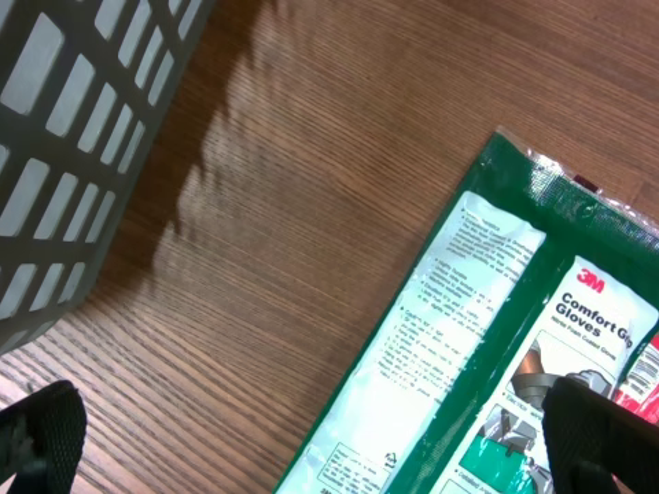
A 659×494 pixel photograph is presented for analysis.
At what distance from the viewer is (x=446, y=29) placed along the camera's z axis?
27.3cm

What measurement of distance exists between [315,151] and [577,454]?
212 millimetres

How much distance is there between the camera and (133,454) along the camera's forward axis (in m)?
0.250

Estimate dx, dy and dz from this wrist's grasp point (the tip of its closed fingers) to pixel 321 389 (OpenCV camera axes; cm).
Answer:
(-0.1, 4.8, 16.0)

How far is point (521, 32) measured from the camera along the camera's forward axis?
274mm

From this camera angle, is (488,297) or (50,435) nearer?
(50,435)

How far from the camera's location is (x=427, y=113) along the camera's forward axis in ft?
0.880

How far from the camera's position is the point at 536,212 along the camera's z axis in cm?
25.9

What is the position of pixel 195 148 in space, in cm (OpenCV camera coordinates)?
(-7.9, -5.8, 26.2)

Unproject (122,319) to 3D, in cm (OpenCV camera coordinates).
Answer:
(-12.0, 4.2, 25.4)

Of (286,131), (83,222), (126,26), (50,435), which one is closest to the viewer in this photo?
(50,435)

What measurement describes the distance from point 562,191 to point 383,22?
147 millimetres

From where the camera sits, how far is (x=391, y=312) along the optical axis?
24.6 centimetres

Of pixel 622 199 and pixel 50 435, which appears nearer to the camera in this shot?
pixel 50 435

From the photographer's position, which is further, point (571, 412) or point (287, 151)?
point (287, 151)

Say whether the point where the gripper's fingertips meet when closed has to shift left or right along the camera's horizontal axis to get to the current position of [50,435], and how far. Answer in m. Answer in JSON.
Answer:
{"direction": "left", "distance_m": 0.048}

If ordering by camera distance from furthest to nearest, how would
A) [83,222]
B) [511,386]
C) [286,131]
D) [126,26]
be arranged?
1. [286,131]
2. [511,386]
3. [83,222]
4. [126,26]

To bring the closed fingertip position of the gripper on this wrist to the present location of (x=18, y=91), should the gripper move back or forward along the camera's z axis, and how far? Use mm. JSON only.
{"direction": "forward", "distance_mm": 30}

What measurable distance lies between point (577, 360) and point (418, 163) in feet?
0.457

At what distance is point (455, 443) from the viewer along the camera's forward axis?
0.782ft

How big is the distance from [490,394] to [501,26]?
0.714 feet

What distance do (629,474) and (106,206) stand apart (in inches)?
9.01

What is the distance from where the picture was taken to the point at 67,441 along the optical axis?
0.086m

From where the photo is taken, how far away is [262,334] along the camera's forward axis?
10.09 inches

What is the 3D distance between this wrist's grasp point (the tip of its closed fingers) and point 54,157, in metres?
0.133

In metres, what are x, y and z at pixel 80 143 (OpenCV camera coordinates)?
(-0.098, -0.041, 0.171)

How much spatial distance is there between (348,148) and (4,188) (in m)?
0.175
